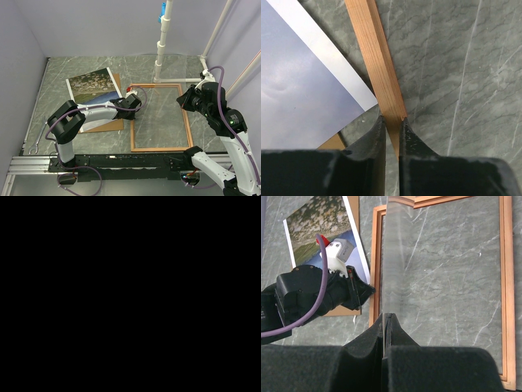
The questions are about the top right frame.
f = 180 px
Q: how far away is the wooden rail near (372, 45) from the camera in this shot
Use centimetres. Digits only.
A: 12.9
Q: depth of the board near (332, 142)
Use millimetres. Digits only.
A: 164
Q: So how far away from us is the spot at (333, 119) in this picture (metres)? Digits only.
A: 0.158
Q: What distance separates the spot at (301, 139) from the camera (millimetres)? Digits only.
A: 160
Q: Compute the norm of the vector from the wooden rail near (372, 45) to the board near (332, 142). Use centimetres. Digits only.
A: 9.6
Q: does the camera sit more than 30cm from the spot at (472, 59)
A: No.
